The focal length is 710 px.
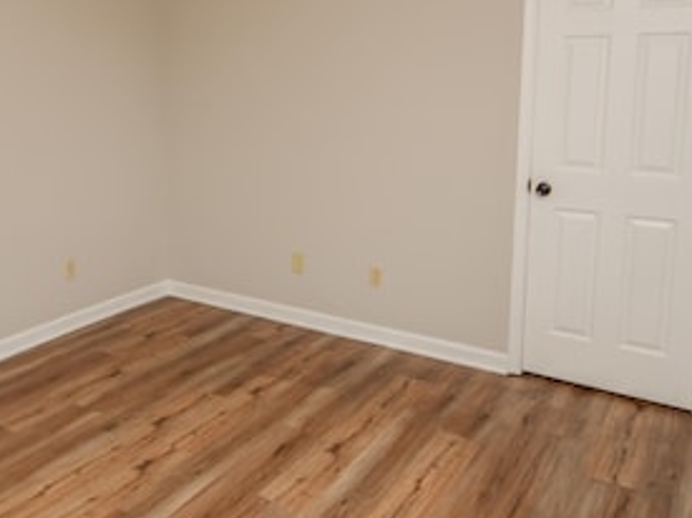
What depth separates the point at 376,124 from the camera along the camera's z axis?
12.8ft

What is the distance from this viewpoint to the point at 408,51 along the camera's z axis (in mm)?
3705

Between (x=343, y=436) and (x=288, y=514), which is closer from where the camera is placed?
(x=288, y=514)

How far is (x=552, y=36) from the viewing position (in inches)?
133

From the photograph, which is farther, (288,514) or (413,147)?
(413,147)

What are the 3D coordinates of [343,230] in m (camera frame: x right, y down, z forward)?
(-0.04, -0.18, 4.15)

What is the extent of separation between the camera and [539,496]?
288cm

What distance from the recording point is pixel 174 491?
2709mm

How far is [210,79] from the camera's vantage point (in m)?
4.31

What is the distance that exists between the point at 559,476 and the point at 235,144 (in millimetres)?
2500

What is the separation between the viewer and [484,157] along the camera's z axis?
3.67 meters

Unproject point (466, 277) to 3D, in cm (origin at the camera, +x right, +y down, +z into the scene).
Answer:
(59, 7, 387)

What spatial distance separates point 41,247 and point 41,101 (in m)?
0.82

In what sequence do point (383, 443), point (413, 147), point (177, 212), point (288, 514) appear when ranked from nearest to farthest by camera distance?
1. point (288, 514)
2. point (383, 443)
3. point (413, 147)
4. point (177, 212)

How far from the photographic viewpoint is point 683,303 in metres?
3.45

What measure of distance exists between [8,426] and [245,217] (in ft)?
6.25

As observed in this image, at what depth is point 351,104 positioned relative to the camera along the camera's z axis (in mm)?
3929

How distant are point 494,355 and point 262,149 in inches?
67.4

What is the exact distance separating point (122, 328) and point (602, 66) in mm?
2915

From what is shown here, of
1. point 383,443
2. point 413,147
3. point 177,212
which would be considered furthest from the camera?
point 177,212

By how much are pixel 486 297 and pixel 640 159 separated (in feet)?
3.24

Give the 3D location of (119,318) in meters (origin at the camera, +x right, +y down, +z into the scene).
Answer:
(-1.41, 0.36, 4.35)
